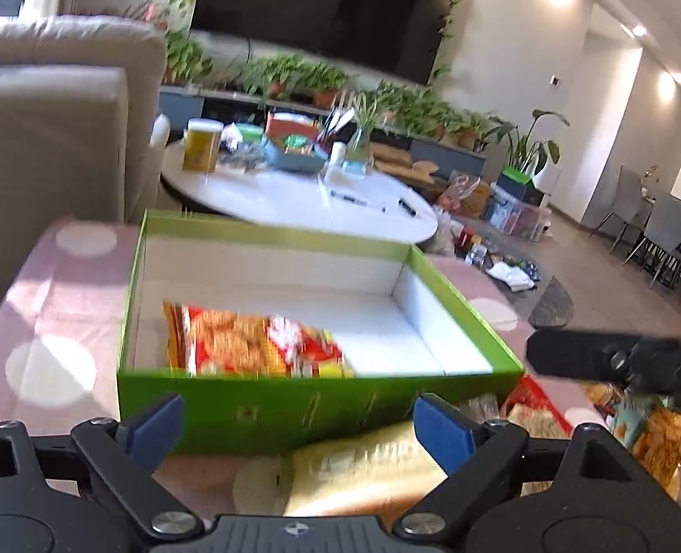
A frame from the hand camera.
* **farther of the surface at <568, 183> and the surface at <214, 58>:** the surface at <568, 183>
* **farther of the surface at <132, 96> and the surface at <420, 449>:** the surface at <132, 96>
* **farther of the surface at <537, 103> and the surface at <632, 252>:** the surface at <632, 252>
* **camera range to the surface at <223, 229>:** 0.36 metres
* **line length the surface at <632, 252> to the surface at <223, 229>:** 4.39 metres
